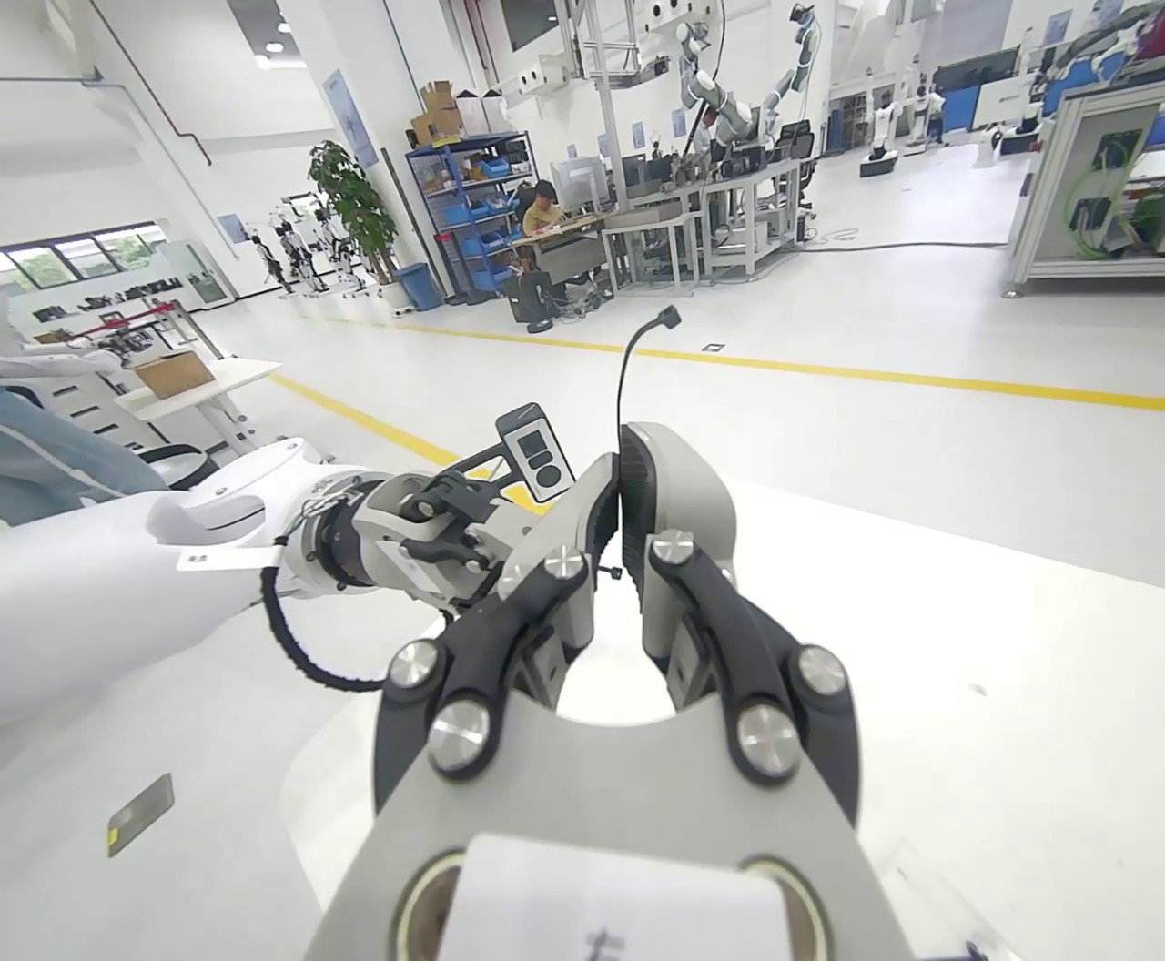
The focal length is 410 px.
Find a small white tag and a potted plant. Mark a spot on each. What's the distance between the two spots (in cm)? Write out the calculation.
Small white tag: at (528, 899), depth ≈ 4.4 cm
Potted plant: at (338, 175), depth ≈ 451.0 cm
Offset in the image plane ≈ 437.1 cm
Depth offset = 451.0 - 4.4 = 446.6 cm
Total distance = sqrt(offset in the image plane^2 + depth offset^2) = sqrt(437.1^2 + 446.6^2) = 624.9 cm
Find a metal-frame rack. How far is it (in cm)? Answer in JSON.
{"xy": [462, 178], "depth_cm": 454.9}
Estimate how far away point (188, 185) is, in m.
5.030
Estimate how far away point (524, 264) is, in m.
4.084
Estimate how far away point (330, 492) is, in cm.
23.8
